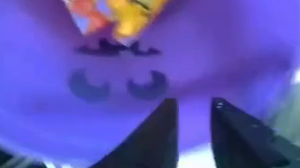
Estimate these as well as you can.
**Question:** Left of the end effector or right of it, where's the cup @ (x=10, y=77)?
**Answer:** Left.

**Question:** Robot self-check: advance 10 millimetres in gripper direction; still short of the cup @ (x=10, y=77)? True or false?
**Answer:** True.

